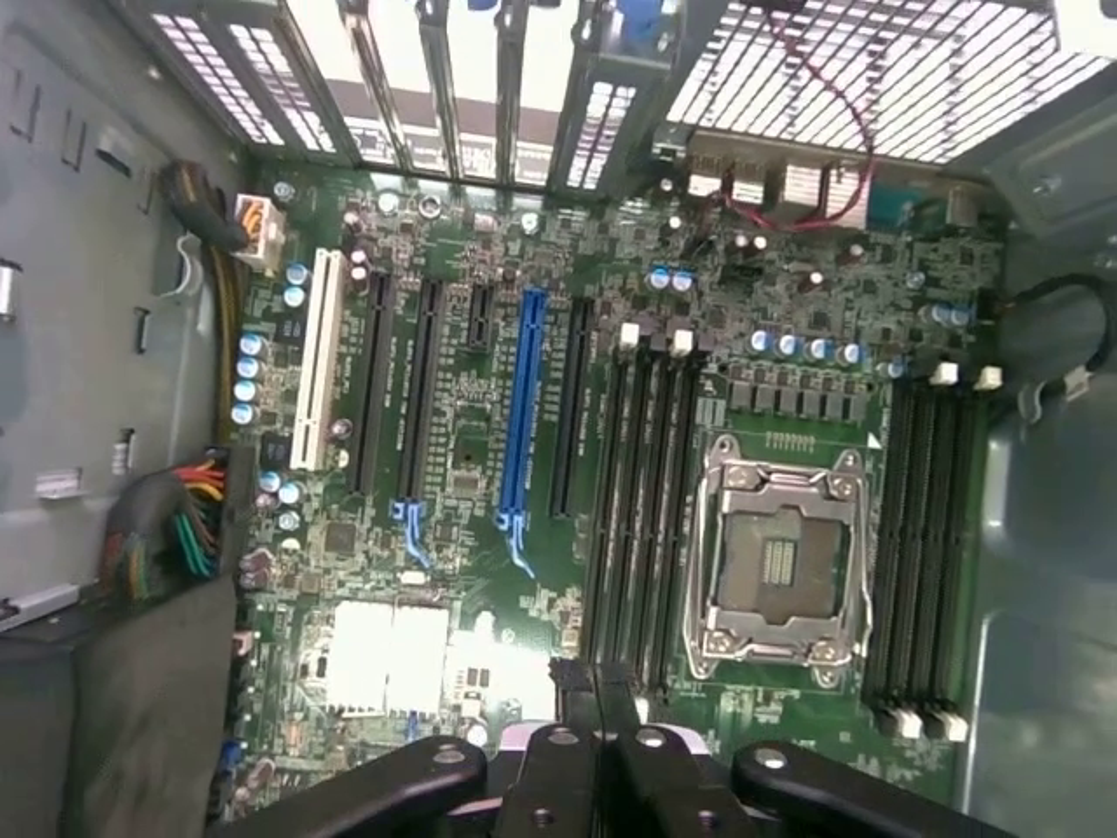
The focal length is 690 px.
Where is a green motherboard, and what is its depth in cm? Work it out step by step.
Location: (541, 370)
Edge pixels: (264, 489), (875, 532)
Span in the image = √((875 − 264)² + (532 − 489)²) = 613 px
True span ≈ 25.5 cm
Depth = focal length × true span / span in the image = 690 × 25.5 / 613 = 28.7 cm
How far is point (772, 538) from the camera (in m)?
0.290
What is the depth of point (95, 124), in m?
0.181
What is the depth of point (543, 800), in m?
0.082
